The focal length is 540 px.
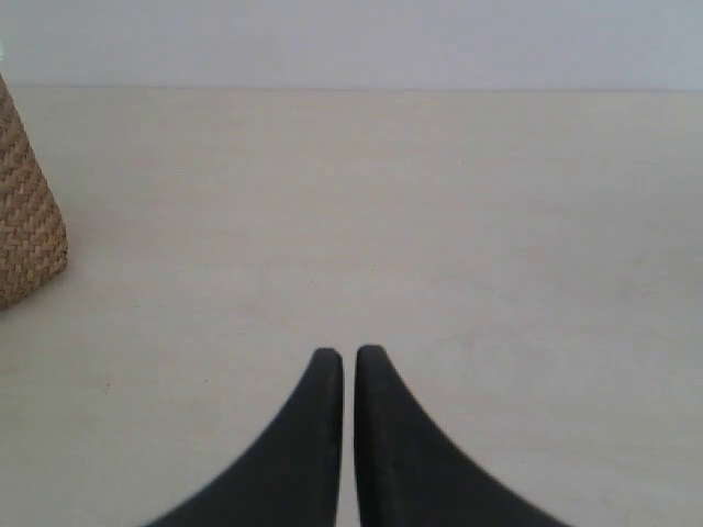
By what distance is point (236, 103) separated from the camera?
2.138 feet

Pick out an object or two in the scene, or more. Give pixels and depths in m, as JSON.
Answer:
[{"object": "wastebasket", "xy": [23, 230], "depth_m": 0.377}]

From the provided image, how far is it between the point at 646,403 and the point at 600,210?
7.26 inches

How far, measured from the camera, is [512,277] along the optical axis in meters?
0.383

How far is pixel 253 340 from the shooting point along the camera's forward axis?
1.148ft

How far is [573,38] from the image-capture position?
57.4 centimetres

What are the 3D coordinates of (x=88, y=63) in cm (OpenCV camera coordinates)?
(-33.8, -23.0, 70.7)

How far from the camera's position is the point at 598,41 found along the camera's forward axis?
57.0 centimetres

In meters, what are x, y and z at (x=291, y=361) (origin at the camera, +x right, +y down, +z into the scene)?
(-0.036, 0.075, 0.335)

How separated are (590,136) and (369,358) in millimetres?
497

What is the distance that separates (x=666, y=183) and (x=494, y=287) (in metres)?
0.204

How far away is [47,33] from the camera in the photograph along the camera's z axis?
2.267 feet

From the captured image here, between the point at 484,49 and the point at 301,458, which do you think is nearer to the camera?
the point at 301,458

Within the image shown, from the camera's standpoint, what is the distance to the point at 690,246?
0.399 m

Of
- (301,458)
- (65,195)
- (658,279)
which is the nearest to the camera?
(301,458)

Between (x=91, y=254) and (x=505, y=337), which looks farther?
(x=91, y=254)

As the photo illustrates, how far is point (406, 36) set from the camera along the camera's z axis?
0.606m

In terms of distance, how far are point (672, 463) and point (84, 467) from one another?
302 millimetres
